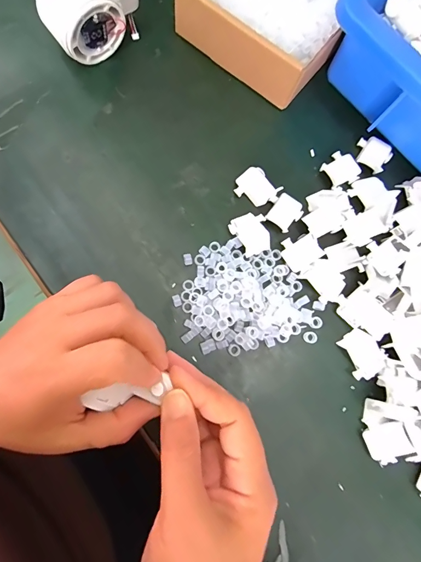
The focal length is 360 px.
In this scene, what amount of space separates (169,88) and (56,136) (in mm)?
111

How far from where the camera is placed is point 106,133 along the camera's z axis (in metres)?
0.30

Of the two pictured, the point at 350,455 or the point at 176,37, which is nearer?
the point at 350,455

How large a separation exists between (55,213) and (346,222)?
23.6 centimetres

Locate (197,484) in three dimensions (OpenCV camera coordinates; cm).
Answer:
(-0.8, 10.2, 19.3)

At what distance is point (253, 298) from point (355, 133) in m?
0.18

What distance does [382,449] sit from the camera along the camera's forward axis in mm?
280

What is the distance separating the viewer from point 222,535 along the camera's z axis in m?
0.19

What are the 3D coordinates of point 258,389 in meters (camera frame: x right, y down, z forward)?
(0.034, 0.080, 0.282)

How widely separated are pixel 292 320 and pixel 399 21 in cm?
22.8

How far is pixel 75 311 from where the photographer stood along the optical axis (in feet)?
0.66

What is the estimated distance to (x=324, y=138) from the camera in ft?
1.04

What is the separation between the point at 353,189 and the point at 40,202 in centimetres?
26.2

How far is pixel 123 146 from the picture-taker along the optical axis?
296mm

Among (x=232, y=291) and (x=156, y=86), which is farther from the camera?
(x=156, y=86)

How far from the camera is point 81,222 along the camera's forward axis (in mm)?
277

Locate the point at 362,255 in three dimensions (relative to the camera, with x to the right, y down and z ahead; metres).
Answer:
(0.121, -0.023, 0.300)

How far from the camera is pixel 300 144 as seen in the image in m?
0.32

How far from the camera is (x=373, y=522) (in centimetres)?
27.9

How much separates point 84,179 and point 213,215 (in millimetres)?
112

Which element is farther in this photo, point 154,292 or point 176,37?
point 176,37
